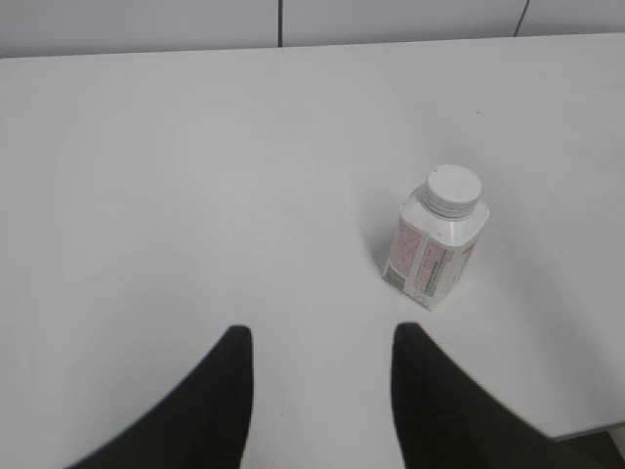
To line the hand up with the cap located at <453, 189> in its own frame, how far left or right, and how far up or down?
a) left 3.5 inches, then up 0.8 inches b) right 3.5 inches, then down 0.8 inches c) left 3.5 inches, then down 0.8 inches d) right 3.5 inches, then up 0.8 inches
b)
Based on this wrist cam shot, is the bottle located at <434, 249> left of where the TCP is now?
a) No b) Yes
a)
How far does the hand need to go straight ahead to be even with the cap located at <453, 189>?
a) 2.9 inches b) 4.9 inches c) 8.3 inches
c)
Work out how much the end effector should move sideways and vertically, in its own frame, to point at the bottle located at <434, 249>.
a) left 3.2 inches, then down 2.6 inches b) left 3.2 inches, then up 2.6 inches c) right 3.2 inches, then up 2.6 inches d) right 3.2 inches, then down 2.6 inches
d)
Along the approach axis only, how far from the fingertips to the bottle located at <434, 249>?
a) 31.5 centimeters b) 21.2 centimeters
b)
